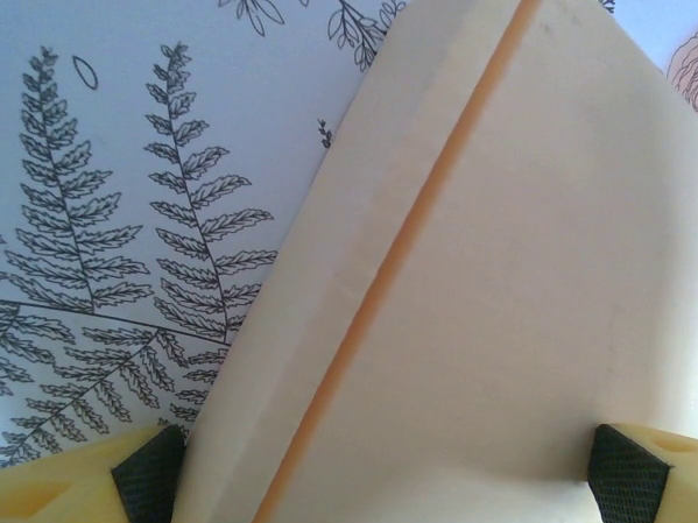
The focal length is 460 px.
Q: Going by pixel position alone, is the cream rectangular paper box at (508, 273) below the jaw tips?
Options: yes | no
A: no
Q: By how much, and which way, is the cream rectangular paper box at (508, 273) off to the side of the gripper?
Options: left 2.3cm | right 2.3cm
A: right 2.3cm
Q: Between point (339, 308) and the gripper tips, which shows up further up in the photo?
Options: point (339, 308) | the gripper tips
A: point (339, 308)
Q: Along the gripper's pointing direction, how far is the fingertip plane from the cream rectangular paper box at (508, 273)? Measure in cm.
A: 0.7cm
